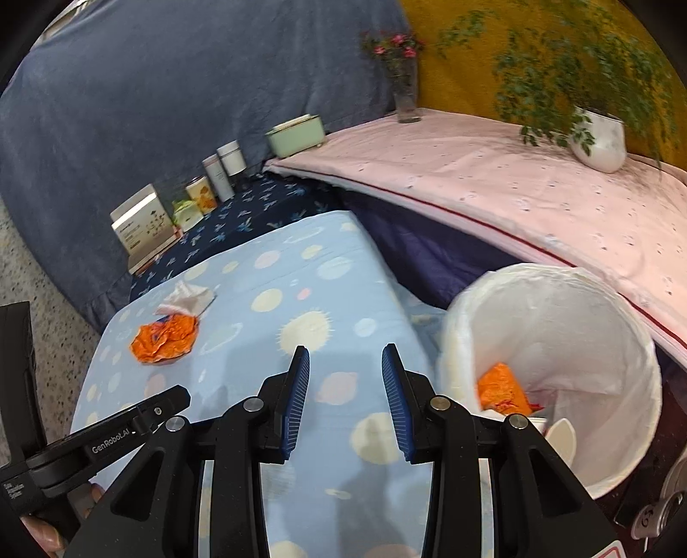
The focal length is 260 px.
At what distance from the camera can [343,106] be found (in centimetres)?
94.7

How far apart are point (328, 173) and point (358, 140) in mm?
303

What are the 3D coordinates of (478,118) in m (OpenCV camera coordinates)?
(0.515, -0.663, 0.781)

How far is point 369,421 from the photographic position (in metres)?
0.20

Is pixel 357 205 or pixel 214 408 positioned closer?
pixel 214 408

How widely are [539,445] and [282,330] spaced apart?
28.9 cm

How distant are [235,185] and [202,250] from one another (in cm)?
43.7

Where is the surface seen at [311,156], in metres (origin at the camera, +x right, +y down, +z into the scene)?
(-0.104, -0.398, 0.728)

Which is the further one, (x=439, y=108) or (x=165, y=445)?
(x=439, y=108)

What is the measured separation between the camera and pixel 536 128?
37.5cm

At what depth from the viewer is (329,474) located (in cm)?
17.8

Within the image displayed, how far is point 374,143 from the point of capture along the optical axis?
0.72m

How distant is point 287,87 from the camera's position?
79.6cm

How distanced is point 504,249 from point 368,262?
18.9cm

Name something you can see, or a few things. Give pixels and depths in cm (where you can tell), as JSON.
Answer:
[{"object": "potted plant", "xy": [599, 137]}, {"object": "tissue", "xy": [187, 298], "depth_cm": 35.0}, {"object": "white-lined trash bin", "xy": [636, 344]}, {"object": "orange wrapper", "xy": [503, 386], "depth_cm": 31.2}, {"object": "flower vase", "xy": [406, 95], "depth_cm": 83.4}, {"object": "pink-covered ledge", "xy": [515, 180], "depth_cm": 36.6}]

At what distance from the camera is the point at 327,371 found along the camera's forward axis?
253mm

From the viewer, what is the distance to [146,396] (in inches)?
10.95

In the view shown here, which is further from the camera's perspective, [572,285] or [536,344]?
[536,344]
